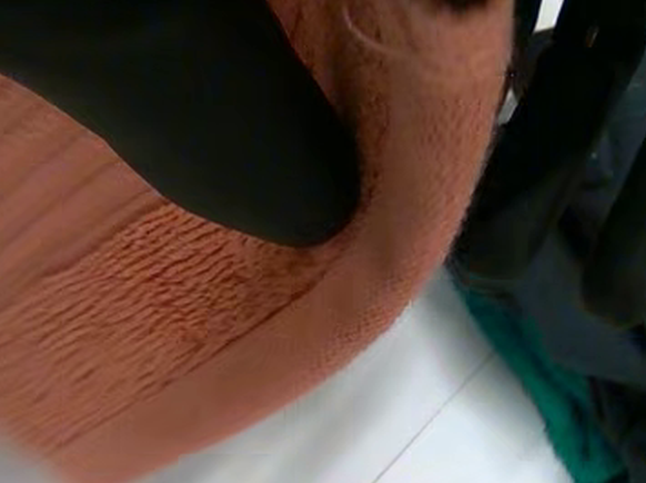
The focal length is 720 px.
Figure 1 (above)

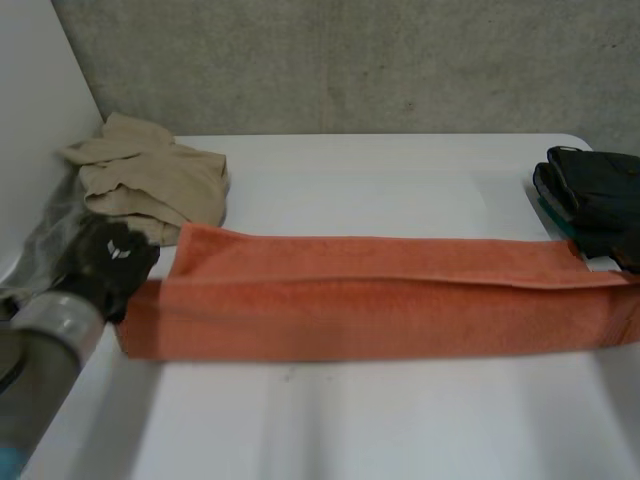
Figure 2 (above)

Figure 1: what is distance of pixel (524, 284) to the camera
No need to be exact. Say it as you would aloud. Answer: Twenty-five centimetres
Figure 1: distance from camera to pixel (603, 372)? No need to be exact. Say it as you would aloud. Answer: Twenty-five centimetres
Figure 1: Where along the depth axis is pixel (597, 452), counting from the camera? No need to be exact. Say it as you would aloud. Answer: Thirty centimetres
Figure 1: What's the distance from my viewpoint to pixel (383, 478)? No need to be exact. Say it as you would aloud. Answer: Twenty-five centimetres
